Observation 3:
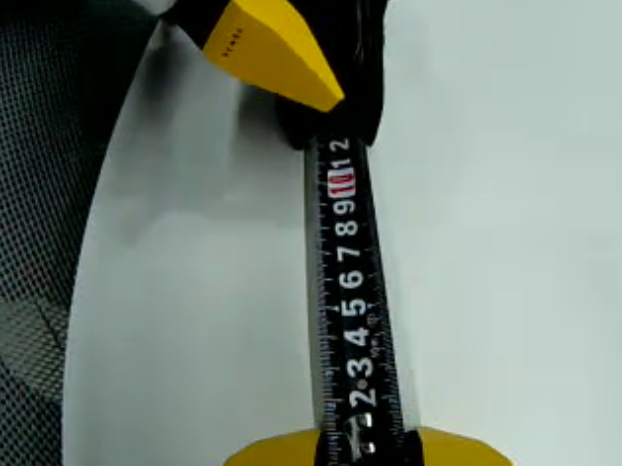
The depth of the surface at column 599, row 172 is 6.1 inches.
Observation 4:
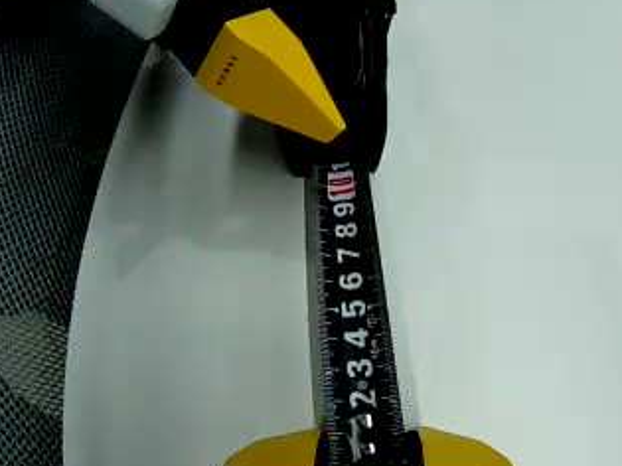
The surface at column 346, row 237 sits 5.6 inches from the camera.
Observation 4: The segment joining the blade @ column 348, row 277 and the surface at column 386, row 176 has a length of 2.3 inches.
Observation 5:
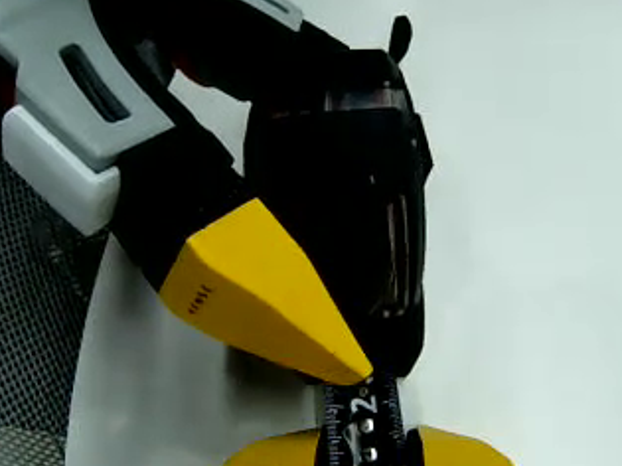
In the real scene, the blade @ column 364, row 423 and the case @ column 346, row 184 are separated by 2.7 inches, point to point.
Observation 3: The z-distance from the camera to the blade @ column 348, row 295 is 5.0 inches.
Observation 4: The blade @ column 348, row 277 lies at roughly 5.2 inches from the camera.
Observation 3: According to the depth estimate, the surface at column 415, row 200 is 6.4 inches from the camera.
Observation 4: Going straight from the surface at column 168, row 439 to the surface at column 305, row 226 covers 3.9 inches.
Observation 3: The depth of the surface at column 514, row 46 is 7.7 inches.
